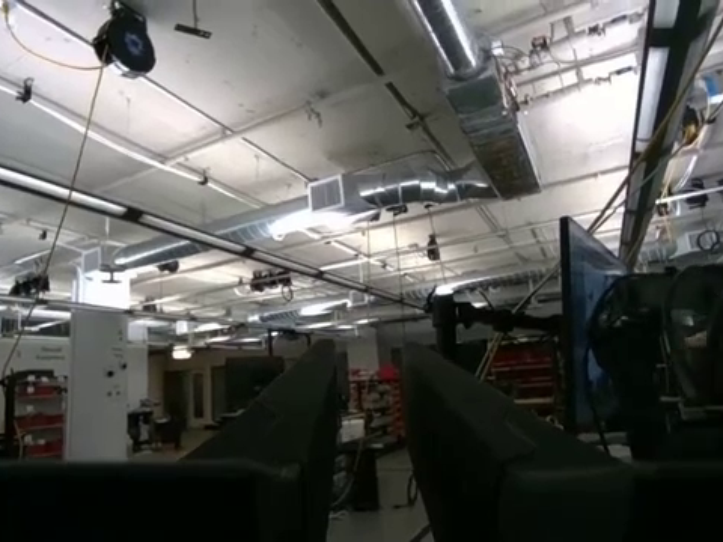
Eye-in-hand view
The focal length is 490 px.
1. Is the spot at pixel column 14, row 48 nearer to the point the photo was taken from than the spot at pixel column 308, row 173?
Yes
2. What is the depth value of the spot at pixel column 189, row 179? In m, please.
3.14
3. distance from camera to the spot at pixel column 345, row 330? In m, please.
4.46
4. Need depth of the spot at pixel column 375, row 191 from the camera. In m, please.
2.85
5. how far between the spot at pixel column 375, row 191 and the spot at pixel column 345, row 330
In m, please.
1.91
